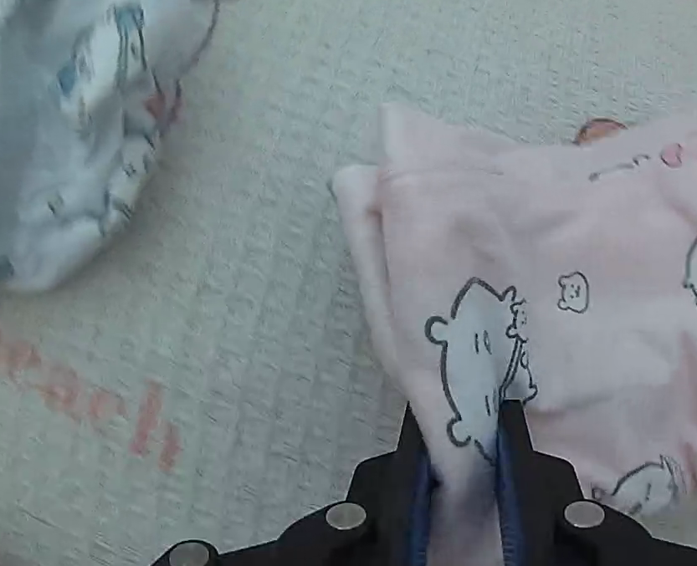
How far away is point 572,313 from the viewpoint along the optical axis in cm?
12.9

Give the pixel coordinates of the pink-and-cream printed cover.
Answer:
[271,196]

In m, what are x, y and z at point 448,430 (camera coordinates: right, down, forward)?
(0.019, 0.029, 0.096)

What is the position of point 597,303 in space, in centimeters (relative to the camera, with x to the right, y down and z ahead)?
(6.8, 0.6, 13.0)

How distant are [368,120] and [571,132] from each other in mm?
86

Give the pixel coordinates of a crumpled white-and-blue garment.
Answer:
[45, 62]

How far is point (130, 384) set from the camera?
166mm

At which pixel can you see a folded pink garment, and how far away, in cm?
[638,298], 13.0 cm

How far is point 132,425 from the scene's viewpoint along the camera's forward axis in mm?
164

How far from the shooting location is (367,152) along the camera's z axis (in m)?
0.187

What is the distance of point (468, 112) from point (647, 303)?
0.104 m

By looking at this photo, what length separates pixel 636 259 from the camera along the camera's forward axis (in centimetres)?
13.1

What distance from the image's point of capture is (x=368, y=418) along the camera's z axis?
0.171 m

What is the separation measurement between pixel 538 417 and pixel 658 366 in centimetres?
4.1

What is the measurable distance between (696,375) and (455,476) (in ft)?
0.288

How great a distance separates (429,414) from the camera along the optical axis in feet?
0.317

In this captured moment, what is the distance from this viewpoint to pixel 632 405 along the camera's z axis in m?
0.125
